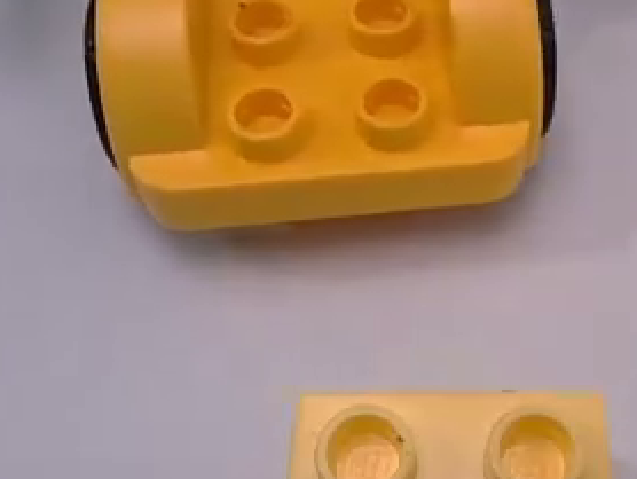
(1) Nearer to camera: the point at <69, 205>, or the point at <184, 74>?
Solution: The point at <184, 74>
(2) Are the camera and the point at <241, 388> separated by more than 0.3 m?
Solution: Nope
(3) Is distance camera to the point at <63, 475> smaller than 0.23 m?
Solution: Yep
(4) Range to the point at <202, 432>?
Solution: About 0.120 m
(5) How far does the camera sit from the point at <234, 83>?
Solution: About 0.121 m
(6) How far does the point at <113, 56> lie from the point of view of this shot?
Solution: About 0.115 m
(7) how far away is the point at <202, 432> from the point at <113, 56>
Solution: About 0.049 m
